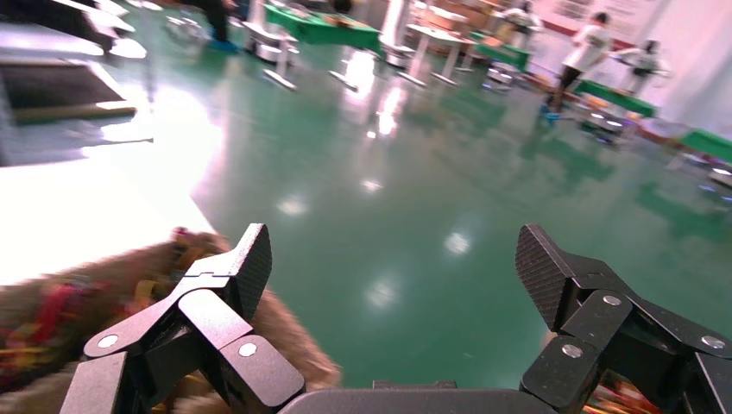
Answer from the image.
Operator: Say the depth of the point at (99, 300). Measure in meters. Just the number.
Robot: 0.390
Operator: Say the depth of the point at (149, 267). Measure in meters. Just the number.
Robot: 0.423
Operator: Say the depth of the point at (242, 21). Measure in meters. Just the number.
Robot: 3.790
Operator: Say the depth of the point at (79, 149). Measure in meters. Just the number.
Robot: 1.376
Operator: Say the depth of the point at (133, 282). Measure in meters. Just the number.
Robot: 0.411
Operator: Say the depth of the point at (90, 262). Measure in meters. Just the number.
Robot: 0.385
